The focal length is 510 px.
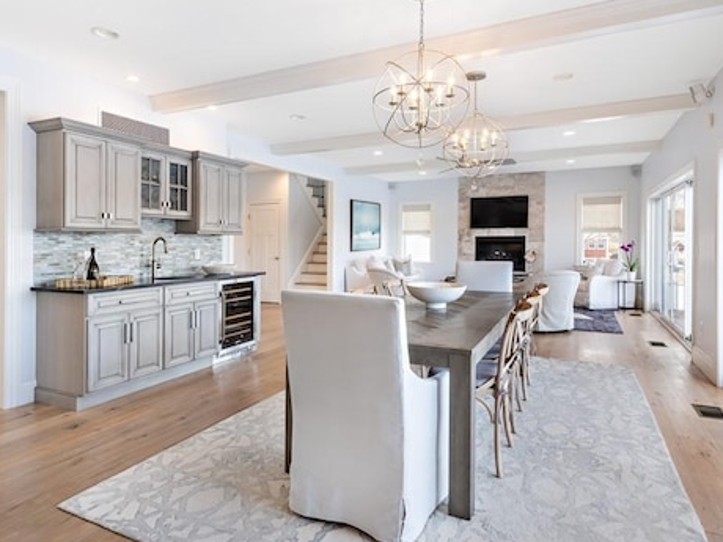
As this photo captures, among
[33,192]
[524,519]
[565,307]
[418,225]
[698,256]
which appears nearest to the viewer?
[524,519]

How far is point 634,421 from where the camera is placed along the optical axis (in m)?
3.64

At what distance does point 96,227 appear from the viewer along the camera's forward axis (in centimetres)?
392

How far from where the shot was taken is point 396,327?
77.0 inches

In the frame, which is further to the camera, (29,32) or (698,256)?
(698,256)

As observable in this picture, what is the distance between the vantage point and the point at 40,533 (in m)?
2.02

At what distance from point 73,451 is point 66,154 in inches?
85.8

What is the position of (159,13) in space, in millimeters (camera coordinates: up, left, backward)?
(1657, 1301, -3165)

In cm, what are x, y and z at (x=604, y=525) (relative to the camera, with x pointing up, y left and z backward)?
(-109, -102, -229)

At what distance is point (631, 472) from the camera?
9.33 ft

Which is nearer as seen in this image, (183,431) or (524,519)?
(524,519)

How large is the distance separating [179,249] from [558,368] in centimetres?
396

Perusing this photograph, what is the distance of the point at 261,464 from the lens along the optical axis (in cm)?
276

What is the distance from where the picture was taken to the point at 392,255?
12.2m

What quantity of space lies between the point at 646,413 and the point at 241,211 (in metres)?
4.22

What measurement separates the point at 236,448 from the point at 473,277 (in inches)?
132

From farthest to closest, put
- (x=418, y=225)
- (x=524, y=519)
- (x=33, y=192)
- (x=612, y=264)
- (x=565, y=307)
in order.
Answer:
(x=418, y=225), (x=612, y=264), (x=565, y=307), (x=33, y=192), (x=524, y=519)

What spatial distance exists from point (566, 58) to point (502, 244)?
284 inches

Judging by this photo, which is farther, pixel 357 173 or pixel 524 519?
pixel 357 173

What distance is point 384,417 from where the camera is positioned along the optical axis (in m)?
2.05

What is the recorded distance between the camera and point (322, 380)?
213 cm

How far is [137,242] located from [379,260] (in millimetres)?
6560

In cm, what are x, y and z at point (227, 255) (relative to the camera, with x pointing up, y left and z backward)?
(19, 161, -597)
